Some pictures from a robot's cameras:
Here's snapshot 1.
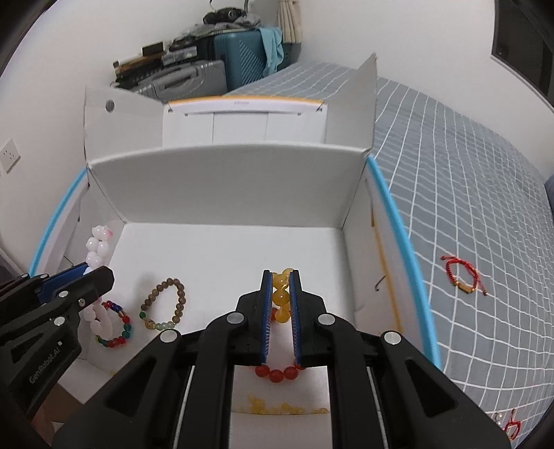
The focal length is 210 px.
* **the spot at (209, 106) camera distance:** 14.5 in
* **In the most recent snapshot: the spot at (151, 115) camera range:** 12.7 in
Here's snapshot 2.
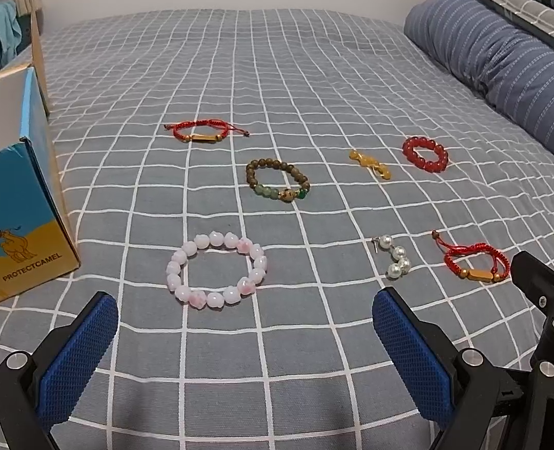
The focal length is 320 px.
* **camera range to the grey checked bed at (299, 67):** 25.7 in
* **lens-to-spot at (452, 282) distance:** 9.1 in
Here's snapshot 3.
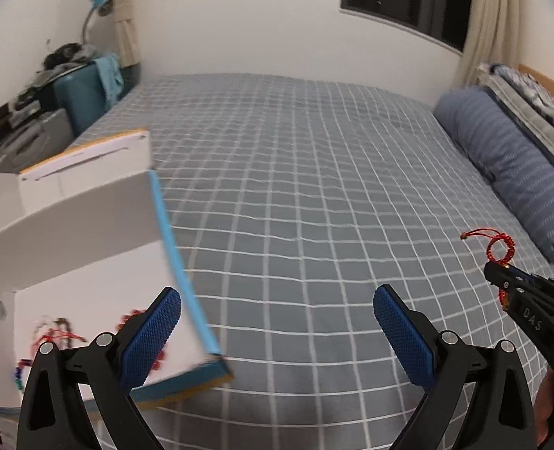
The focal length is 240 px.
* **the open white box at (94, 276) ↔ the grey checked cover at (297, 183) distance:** 15.5 in
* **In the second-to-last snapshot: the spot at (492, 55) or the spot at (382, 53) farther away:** The spot at (382, 53)
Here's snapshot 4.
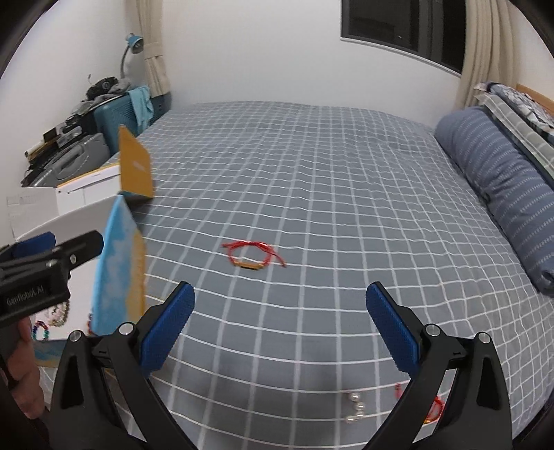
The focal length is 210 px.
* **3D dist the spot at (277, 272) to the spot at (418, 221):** 13.6 in
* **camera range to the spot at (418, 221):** 16.5 in
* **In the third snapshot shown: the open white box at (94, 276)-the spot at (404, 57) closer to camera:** The open white box at (94, 276)
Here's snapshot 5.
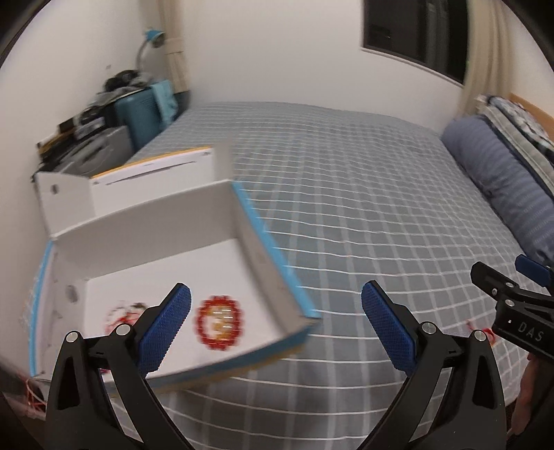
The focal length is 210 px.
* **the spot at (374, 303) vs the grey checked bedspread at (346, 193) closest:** The spot at (374, 303)
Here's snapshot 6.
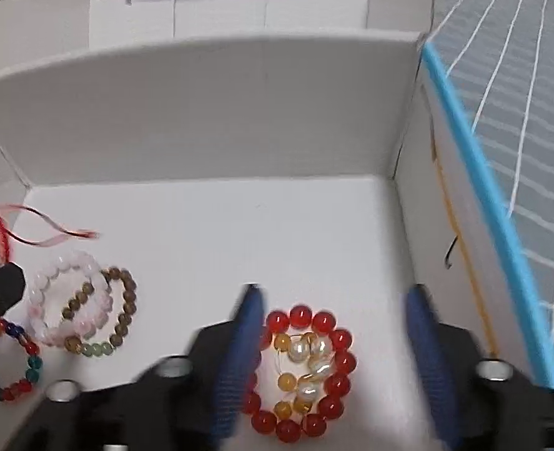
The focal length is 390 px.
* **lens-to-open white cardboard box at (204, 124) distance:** 9.7 in
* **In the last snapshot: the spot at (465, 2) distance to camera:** 20.3 in
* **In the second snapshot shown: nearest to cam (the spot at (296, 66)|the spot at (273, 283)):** The spot at (273, 283)
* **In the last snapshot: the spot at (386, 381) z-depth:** 7.8 in
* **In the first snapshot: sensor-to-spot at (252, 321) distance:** 3.0 in
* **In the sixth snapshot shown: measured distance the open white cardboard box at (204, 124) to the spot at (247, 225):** 3.0 in
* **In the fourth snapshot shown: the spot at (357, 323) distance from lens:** 9.7 in
